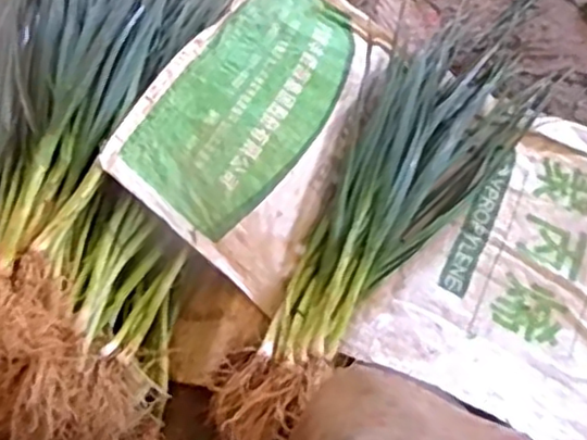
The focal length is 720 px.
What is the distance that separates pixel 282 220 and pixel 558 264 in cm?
38.7

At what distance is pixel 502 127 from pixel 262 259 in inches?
18.22

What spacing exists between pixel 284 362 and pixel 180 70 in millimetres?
393

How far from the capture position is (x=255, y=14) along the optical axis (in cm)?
103.9

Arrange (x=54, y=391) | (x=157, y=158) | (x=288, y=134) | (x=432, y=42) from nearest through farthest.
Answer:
(x=54, y=391), (x=157, y=158), (x=288, y=134), (x=432, y=42)

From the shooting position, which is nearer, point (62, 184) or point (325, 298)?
point (62, 184)

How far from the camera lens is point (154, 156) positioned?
0.863 meters

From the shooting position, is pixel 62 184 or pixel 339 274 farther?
pixel 339 274

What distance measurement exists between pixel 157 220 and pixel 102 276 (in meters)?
0.108

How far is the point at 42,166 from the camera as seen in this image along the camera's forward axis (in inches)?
30.95

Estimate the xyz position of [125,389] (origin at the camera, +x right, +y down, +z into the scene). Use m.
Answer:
(-0.177, 0.178, 0.763)

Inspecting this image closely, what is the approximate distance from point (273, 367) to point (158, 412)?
139mm

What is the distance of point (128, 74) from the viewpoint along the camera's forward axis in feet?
2.943

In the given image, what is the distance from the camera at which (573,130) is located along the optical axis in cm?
116.7

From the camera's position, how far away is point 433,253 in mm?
1009

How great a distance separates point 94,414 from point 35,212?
22.1 centimetres

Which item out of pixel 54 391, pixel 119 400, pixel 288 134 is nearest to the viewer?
pixel 54 391

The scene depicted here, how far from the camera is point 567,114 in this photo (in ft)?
3.906

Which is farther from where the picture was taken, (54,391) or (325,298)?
(325,298)

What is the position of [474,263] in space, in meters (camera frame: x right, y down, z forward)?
(0.237, 0.055, 1.020)

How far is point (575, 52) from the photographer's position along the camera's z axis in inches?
49.93

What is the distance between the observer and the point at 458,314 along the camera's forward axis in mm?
969

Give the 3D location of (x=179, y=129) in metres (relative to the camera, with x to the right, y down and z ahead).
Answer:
(-0.142, -0.113, 0.892)
